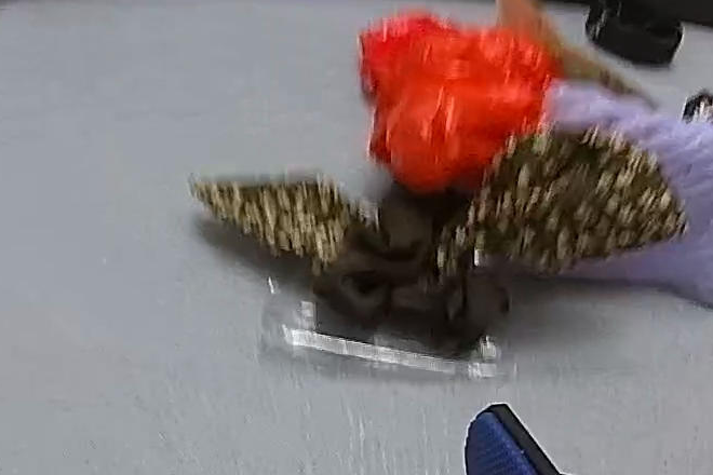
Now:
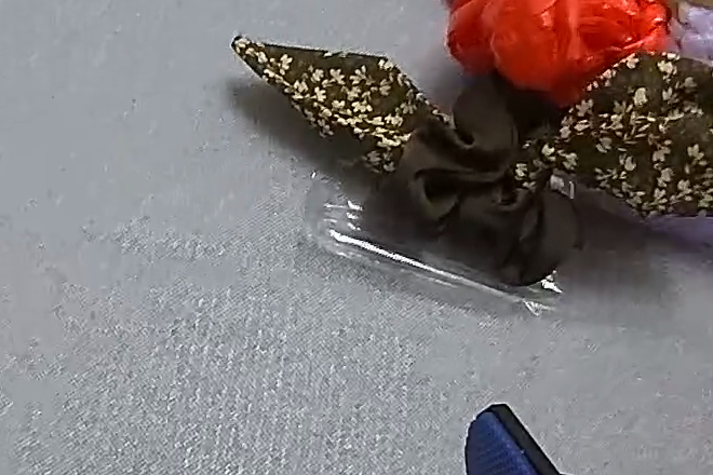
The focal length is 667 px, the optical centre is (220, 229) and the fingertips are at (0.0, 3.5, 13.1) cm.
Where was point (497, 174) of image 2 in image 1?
[417, 264]
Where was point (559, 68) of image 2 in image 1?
[444, 168]
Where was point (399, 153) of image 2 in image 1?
[335, 259]
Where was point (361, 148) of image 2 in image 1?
[305, 258]
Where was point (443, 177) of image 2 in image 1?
[369, 275]
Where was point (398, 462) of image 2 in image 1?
out of view
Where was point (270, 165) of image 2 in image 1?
[230, 284]
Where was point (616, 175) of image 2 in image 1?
[520, 247]
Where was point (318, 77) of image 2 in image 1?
[265, 201]
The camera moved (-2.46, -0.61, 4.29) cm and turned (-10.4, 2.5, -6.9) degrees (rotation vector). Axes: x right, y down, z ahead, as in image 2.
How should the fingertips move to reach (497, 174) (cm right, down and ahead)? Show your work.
Match in image 1: (417, 264)
Lens distortion: too large to triangulate
Depth by eye ~ 19.9 cm
Right of the camera ~ 8.8 cm
Down from the camera ~ -1.8 cm
Offset = (right, down, depth) - fingertips = (8.8, -1.8, 19.9) - (0.0, 3.5, 13.1) = (8.8, -5.3, 6.8) cm
Between the fingers? no
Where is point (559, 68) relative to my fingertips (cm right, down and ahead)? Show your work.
Match in image 1: (444, 168)
Lens distortion: too large to triangulate
Depth by eye ~ 17.6 cm
Right of the camera ~ 10.1 cm
Down from the camera ~ -4.8 cm
Offset = (right, down, depth) - fingertips = (10.1, -4.8, 17.6) - (0.0, 3.5, 13.1) = (10.1, -8.3, 4.5) cm
Between the fingers? no
